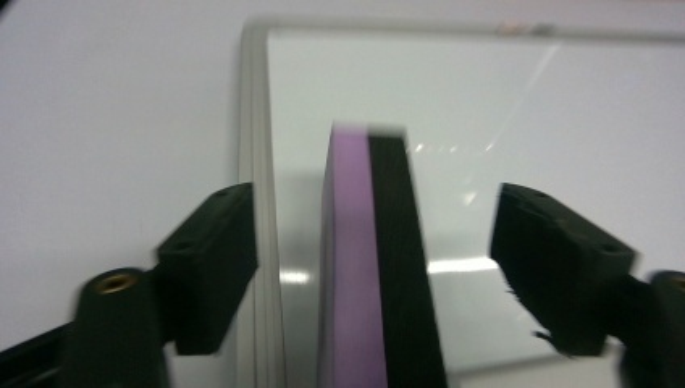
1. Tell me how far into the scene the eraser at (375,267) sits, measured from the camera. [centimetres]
Approximately 10.0 centimetres
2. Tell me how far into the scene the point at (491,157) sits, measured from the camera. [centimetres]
Approximately 20.6 centimetres
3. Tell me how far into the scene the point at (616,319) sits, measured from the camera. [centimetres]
Approximately 6.7 centimetres
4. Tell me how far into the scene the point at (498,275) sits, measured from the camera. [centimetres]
Approximately 16.1 centimetres
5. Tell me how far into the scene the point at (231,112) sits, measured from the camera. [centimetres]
Approximately 20.9 centimetres
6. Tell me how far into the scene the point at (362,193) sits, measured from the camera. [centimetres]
Approximately 11.6 centimetres
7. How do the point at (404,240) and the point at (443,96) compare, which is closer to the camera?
The point at (404,240)
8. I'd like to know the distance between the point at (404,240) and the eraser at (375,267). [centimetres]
Approximately 1.3 centimetres
